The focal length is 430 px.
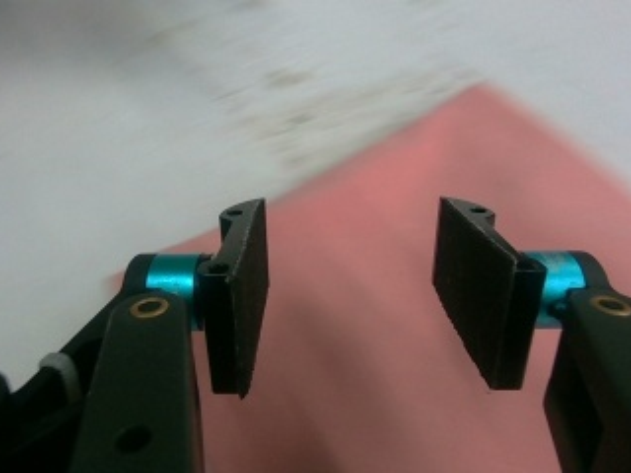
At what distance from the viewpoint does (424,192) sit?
18.7cm

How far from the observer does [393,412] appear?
0.448ft

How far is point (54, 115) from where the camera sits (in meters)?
0.198

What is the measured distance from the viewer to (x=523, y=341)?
77 millimetres

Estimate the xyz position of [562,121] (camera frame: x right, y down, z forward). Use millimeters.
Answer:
(129, -60, 225)

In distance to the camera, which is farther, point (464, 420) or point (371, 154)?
point (371, 154)

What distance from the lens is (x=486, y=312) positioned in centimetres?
8.3

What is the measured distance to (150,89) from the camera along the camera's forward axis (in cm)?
21.2

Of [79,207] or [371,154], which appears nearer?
[79,207]

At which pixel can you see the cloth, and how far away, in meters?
[365, 326], 0.152 meters

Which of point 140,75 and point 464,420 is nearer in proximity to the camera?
point 464,420

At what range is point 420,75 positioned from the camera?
235 mm

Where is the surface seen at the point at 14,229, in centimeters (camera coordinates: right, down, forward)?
(-11.7, -0.3, 16.4)

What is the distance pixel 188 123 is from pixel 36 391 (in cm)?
16.1

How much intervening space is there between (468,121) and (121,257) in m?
0.173

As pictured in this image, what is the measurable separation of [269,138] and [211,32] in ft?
0.297

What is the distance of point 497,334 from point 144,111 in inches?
7.36

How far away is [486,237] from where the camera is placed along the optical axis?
84 mm
